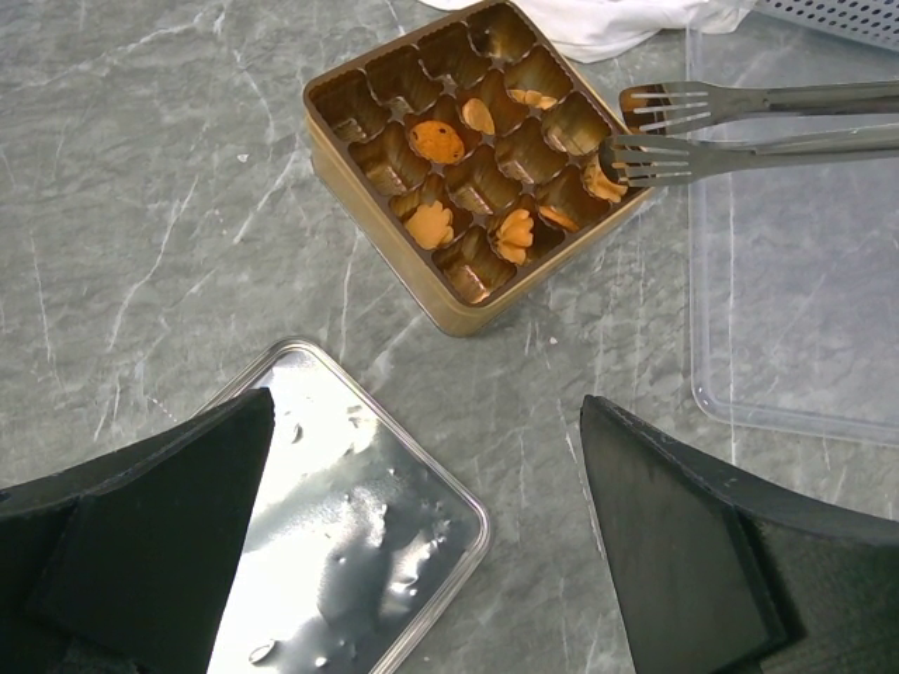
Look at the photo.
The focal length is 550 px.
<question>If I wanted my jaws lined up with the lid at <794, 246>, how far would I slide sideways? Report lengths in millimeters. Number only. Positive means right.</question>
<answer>287</answer>
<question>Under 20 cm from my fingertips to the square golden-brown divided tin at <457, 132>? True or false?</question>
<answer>False.</answer>
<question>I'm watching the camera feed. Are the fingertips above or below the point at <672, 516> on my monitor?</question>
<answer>Above.</answer>
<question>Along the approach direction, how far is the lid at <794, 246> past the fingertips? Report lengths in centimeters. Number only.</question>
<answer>26.7</answer>
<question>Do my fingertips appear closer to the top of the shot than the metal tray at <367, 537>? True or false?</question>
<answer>True.</answer>
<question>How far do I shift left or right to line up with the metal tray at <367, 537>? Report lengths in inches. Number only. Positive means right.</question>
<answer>-1.7</answer>
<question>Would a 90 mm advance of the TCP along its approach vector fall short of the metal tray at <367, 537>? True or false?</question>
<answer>False.</answer>
